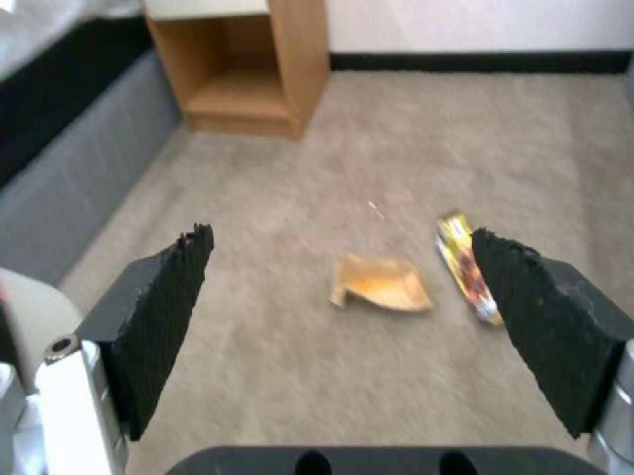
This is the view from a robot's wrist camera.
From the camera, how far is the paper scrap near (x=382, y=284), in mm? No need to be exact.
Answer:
577mm
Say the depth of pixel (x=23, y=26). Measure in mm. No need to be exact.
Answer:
636mm
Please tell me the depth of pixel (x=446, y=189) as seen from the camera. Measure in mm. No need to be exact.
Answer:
748mm
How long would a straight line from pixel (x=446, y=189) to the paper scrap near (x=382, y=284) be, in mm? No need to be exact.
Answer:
291mm
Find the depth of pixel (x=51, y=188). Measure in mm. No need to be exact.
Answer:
745mm
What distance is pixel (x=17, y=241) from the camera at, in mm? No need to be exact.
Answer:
694mm
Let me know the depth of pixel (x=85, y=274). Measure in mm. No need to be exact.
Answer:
789mm
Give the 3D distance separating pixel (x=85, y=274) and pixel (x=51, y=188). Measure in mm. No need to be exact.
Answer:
168mm
